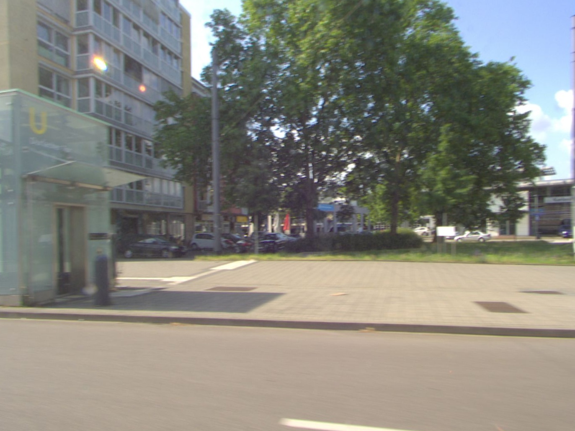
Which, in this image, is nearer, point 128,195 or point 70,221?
point 70,221

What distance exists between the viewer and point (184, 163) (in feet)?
77.1

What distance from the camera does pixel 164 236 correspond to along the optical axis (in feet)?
124

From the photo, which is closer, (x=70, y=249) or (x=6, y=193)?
(x=6, y=193)

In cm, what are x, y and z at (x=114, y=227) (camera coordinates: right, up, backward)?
(-1314, -90, -3163)

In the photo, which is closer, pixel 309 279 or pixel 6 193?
pixel 6 193

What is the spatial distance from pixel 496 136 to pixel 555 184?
28.2 metres

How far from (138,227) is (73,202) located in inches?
970

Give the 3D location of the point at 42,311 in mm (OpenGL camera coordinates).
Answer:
(-4698, -1766, -7926)

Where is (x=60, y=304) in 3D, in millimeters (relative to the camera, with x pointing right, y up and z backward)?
(-4779, -1799, -8701)

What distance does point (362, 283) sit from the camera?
12008 millimetres

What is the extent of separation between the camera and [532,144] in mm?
39008

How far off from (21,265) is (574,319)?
1087 cm

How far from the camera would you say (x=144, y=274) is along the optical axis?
14.9m

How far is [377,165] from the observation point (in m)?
28.8

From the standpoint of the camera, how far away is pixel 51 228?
35.4 feet

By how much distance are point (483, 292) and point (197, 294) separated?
7.18 m

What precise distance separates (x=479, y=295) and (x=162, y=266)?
12.5 m

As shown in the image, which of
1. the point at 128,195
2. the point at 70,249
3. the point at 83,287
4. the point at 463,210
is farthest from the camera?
the point at 463,210

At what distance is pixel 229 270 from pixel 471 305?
9.32 meters

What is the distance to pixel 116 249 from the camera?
26603 mm

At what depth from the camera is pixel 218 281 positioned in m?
12.9

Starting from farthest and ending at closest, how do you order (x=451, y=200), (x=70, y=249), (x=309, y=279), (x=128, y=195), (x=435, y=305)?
1. (x=128, y=195)
2. (x=451, y=200)
3. (x=309, y=279)
4. (x=70, y=249)
5. (x=435, y=305)
